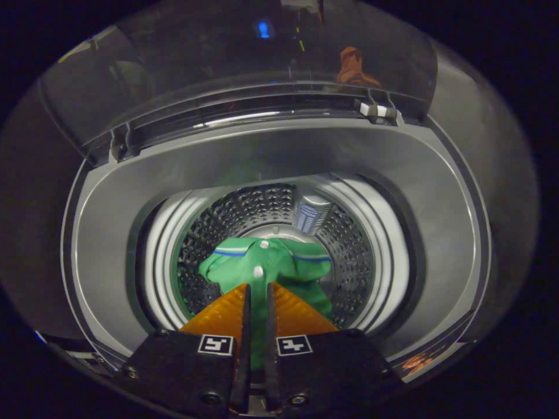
* **the washing machine near [270, 157] distance from lens:** 13.3 centimetres.
* **the point at [120, 251] z-depth:** 13.1 centimetres.
* **Euclidean the washing machine near [270, 157]–the point at [305, 322]:** 12.7 centimetres.
